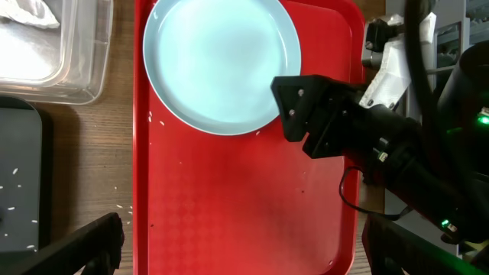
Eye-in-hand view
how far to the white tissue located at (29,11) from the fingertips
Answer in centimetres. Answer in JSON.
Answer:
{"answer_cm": 28.3}
